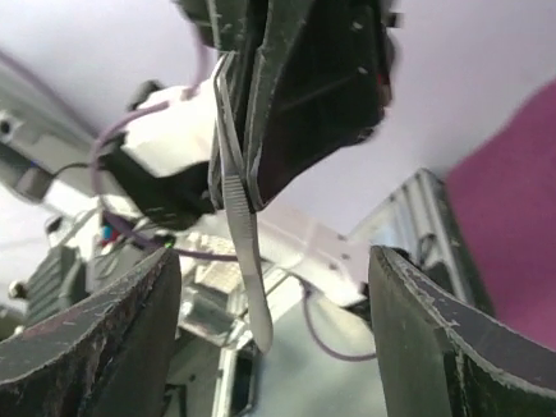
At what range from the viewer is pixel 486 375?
68mm

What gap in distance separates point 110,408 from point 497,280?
0.63m

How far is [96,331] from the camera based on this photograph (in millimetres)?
89

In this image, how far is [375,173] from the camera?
0.92 m

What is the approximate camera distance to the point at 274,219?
590mm

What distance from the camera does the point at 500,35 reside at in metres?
0.76

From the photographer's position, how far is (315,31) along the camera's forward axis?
19.8cm

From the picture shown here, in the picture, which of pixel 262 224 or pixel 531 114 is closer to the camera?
pixel 262 224

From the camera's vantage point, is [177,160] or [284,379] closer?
[177,160]

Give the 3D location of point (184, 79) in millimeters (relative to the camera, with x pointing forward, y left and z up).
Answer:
(820, 139, 192)

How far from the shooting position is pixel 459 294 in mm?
693

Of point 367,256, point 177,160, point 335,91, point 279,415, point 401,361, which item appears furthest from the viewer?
point 279,415

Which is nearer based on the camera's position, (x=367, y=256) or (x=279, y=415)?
(x=367, y=256)

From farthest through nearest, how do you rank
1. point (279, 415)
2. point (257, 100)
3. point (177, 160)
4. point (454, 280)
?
point (279, 415) > point (454, 280) > point (177, 160) > point (257, 100)

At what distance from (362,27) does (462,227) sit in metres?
0.59

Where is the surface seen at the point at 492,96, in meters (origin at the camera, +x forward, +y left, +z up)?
(0.824, -0.327, 0.170)

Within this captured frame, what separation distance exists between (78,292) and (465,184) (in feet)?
1.85

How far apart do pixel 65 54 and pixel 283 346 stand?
1.966 feet

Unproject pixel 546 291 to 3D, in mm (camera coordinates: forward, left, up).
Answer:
(587, -287, -88)

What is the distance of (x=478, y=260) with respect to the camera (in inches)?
27.40

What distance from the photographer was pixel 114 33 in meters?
0.78

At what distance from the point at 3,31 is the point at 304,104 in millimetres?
757
